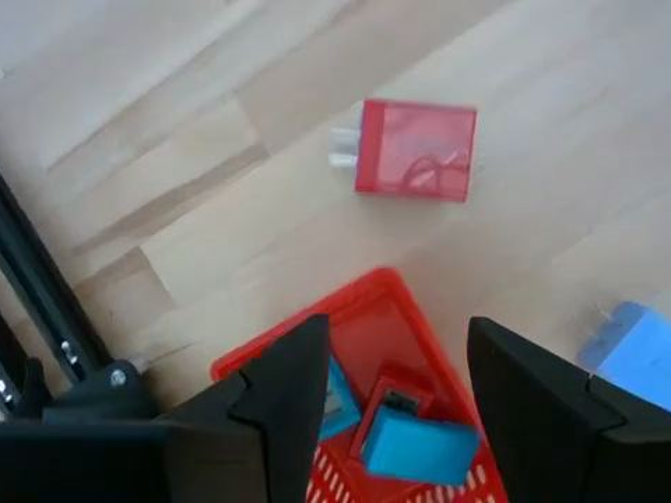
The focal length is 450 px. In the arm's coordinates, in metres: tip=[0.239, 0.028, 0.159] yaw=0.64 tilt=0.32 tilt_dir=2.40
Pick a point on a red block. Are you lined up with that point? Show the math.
Red block: at (417, 134)
Going straight down, the gripper lands at: (390, 285)
Error right in the picture ≈ 0.013 m
Error up in the picture ≈ 0.074 m
Picture right, in the arm's axes = (cos(yaw), sin(yaw)) = (cos(0.64), sin(0.64)) = (0.802, 0.597)
Picture up, in the arm's axes = (-sin(yaw), cos(yaw)) = (-0.597, 0.802)
Move = error right * picture right + error up * picture up = 0.013 * (0.802, 0.597) + 0.074 * (-0.597, 0.802) = (-0.034, 0.067) m
Target = tip + move = (0.239, 0.028) + (-0.034, 0.067) = (0.205, 0.095) m
Length of the move = sqrt((-0.034)^2 + 0.067^2) = 0.075 m
Lined up (within 0.02 m)? 0.075 >= 0.02, so no
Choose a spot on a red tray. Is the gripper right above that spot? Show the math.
Red tray: at (383, 341)
Going straight down, the gripper lands at: (390, 285)
Error right in the picture ≈ -0.003 m
Error up in the picture ≈ -0.040 m
Picture right, in the arm's axes = (cos(yaw), sin(yaw)) = (cos(0.64), sin(0.64)) = (0.802, 0.597)
Picture up, in the arm's axes = (-sin(yaw), cos(yaw)) = (-0.597, 0.802)
Move = error right * picture right + error up * picture up = -0.003 * (0.802, 0.597) + (-0.040) * (-0.597, 0.802) = (0.021, -0.034) m
Target = tip + move = (0.239, 0.028) + (0.021, -0.034) = (0.260, -0.006) m
Length of the move = sqrt(0.021^2 + (-0.034)^2) = 0.040 m
Lined up (within 0.02 m)? 0.040 >= 0.02, so no
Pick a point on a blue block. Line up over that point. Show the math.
Blue block: at (640, 354)
Going straight down, the gripper lands at: (390, 285)
Error right in the picture ≈ 0.136 m
Error up in the picture ≈ -0.039 m
Picture right, in the arm's axes = (cos(yaw), sin(yaw)) = (cos(0.64), sin(0.64)) = (0.802, 0.597)
Picture up, in the arm's axes = (-sin(yaw), cos(yaw)) = (-0.597, 0.802)
Move = error right * picture right + error up * picture up = 0.136 * (0.802, 0.597) + (-0.039) * (-0.597, 0.802) = (0.132, 0.050) m
Target = tip + move = (0.239, 0.028) + (0.132, 0.050) = (0.371, 0.078) m
Length of the move = sqrt(0.132^2 + 0.050^2) = 0.141 m
Lined up already (within 0.02 m)? 0.141 >= 0.02, so no
